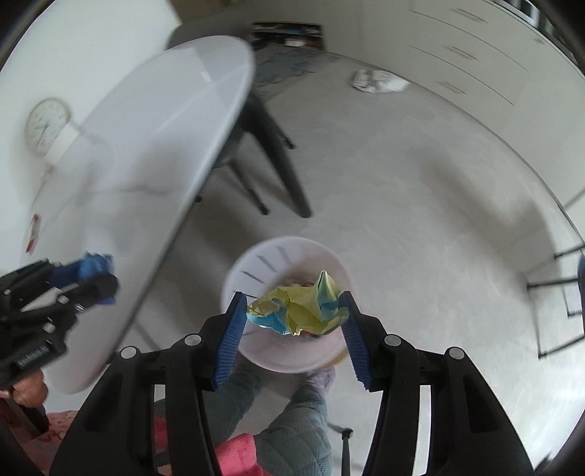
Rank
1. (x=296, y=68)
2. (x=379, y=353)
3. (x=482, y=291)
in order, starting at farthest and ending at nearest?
(x=296, y=68), (x=482, y=291), (x=379, y=353)

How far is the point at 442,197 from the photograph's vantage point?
34.80 inches

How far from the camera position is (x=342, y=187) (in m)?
1.004

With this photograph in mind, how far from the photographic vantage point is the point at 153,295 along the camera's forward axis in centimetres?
103.2

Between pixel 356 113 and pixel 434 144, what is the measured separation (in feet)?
1.598

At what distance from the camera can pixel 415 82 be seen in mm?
1111

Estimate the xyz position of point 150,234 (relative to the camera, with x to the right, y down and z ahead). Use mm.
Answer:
(-151, -8, 208)

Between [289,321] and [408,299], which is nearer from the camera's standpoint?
[289,321]

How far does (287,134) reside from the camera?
117.7 cm

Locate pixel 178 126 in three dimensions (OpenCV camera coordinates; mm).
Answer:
(-162, -165, 262)

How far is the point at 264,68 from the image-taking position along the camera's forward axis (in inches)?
59.90

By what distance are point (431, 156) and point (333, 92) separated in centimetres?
76.2

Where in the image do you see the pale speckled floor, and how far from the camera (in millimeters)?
(420, 190), 918 millimeters

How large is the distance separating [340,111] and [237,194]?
2.578 ft

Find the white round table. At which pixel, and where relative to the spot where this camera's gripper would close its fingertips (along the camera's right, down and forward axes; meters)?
(146, 154), offset (-0.212, -0.163, 0.131)

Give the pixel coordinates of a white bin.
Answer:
(292,351)

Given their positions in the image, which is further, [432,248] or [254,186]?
[254,186]

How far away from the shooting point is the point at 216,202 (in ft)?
3.700

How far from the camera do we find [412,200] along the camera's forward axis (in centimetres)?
91.4

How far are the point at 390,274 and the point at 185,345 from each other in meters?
0.883
